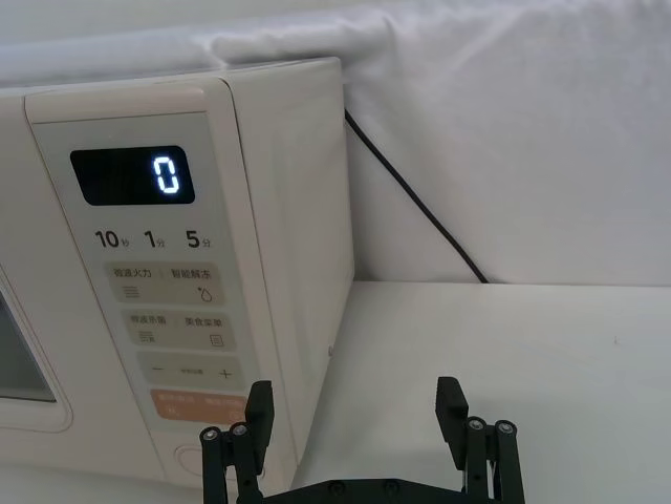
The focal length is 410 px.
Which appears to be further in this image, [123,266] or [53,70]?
[53,70]

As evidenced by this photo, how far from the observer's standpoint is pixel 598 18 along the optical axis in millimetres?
354

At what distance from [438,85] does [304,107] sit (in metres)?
0.193

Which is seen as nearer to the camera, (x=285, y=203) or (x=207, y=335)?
(x=207, y=335)

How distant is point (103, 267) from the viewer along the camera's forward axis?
0.644 ft

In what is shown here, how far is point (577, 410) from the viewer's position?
322mm

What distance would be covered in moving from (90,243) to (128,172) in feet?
0.148

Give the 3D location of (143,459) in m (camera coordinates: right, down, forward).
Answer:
(-0.123, 0.131, 0.262)

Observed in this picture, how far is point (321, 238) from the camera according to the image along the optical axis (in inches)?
12.86

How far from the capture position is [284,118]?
23.1cm

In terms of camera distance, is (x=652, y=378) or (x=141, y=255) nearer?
(x=141, y=255)

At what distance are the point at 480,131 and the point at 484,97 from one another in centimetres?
3.3

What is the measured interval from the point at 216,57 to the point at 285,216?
0.910 ft

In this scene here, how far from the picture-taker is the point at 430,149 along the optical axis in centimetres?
43.6

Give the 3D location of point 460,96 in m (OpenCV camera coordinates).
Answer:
(0.123, -0.156, 0.404)

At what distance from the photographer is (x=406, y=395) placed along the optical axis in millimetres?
350

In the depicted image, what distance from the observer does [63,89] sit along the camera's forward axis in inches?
6.83
